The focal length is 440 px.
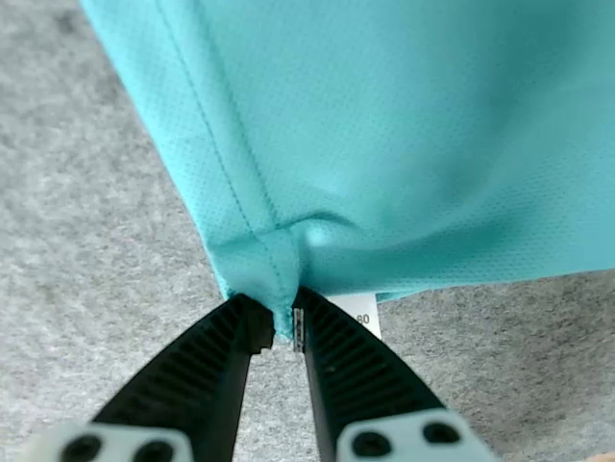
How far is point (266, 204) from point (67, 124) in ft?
0.167

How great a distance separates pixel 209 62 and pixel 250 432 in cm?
16.5

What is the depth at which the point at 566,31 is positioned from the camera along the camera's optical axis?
0.093 meters

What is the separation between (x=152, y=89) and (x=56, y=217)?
50 mm

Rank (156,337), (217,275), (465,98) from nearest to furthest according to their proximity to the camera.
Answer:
(465,98) → (217,275) → (156,337)

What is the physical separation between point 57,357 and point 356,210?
12.0 centimetres

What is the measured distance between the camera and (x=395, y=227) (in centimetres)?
12.3

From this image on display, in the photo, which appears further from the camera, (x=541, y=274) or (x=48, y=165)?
(x=541, y=274)

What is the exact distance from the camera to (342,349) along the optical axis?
0.097m

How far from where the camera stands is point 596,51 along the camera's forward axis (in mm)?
96

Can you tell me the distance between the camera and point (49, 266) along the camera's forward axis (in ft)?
0.426

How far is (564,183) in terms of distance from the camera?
0.380ft

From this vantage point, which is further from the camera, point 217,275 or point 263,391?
point 263,391

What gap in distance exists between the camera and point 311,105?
0.100 metres

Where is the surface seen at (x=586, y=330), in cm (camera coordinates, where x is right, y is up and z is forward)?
(11.3, -4.1, 17.0)

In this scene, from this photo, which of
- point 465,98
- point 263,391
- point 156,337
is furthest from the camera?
point 263,391

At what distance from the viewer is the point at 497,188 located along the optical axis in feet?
0.384

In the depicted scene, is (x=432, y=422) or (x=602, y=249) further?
(x=602, y=249)

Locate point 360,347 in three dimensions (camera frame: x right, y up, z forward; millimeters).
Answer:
(14, -27, 97)

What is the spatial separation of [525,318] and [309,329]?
9.9 cm

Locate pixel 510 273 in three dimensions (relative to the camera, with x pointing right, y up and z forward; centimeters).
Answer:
(6.3, -1.4, 12.8)

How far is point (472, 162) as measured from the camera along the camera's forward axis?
112 mm
